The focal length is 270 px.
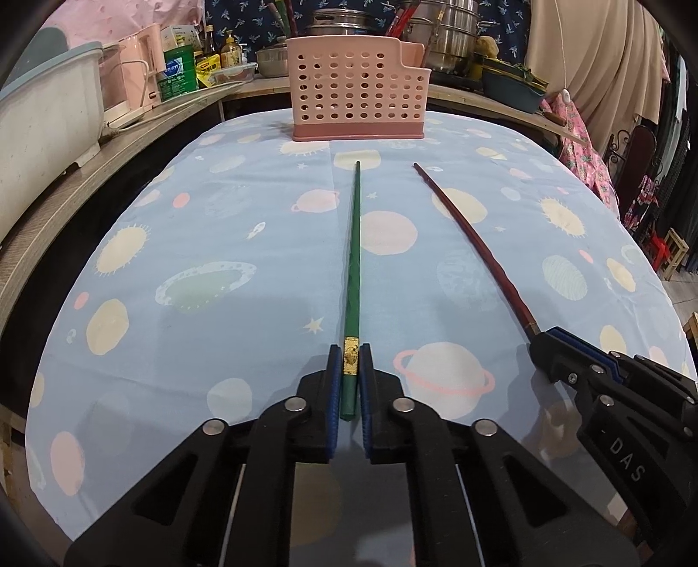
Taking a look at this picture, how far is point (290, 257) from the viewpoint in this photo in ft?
0.574

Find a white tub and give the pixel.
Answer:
[39, 117]

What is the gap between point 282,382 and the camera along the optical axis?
0.121 meters

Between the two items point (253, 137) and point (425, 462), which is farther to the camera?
point (253, 137)

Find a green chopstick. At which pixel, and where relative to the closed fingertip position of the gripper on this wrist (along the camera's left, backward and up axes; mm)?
[354, 261], offset (-3, -37, 48)

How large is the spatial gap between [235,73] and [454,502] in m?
0.945

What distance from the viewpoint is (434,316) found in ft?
0.477

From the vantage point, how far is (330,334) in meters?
0.138

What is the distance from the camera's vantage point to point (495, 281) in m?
0.162

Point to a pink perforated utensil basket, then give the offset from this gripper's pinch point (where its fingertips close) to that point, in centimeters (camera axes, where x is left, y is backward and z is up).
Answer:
[356, 98], offset (-0.8, -15.1, 26.7)

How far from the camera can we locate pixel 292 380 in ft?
0.398

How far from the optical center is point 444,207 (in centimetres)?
21.5

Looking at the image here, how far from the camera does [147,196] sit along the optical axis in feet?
0.792

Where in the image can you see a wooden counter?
(65,183)

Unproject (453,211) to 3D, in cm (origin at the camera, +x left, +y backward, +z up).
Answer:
(-8.7, -21.0, 6.0)

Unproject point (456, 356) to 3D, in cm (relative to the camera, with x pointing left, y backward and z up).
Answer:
(-5.5, -12.9, -3.8)

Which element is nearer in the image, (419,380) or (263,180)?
(419,380)

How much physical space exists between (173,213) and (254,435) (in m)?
0.236

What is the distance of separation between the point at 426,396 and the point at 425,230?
123 mm

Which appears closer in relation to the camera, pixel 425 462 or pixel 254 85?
pixel 425 462

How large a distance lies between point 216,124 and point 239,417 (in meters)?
0.676
